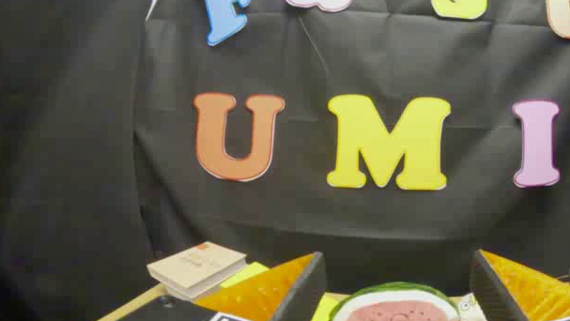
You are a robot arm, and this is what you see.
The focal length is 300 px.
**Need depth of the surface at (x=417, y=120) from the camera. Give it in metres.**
0.779 m

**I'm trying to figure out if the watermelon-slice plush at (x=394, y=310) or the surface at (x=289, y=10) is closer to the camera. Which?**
the watermelon-slice plush at (x=394, y=310)

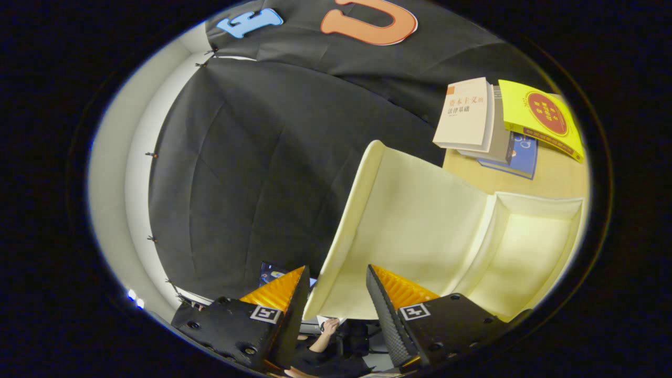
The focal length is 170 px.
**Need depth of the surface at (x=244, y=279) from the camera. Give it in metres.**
0.796 m

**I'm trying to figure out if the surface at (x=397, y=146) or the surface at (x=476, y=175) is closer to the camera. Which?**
the surface at (x=476, y=175)

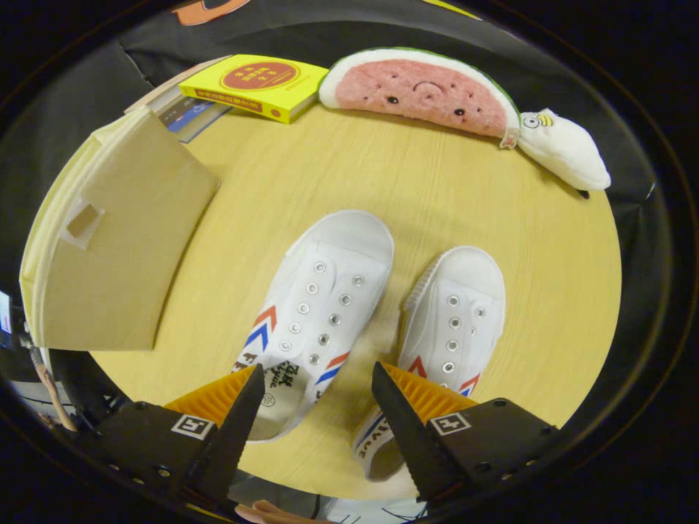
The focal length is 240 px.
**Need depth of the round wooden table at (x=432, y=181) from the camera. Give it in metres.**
0.248 m

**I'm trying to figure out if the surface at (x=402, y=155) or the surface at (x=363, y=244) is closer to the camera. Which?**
the surface at (x=363, y=244)

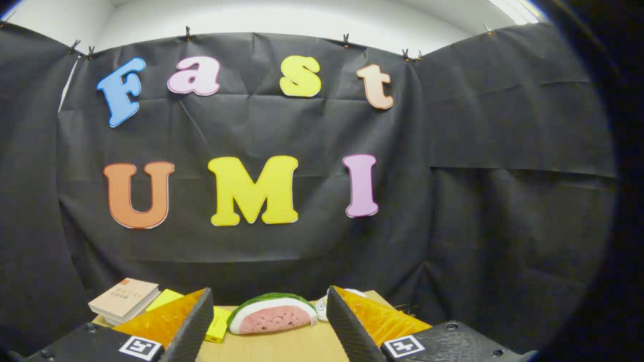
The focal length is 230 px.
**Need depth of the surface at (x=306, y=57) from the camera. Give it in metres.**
0.959 m

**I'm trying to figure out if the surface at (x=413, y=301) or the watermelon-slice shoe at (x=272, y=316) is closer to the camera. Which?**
the watermelon-slice shoe at (x=272, y=316)

